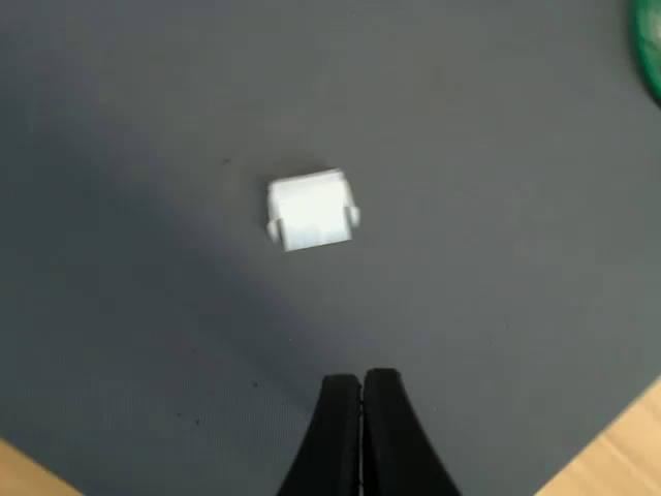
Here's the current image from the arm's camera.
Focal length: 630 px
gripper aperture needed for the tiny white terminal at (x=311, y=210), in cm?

3.0 centimeters

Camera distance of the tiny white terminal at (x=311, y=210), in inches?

8.3 inches

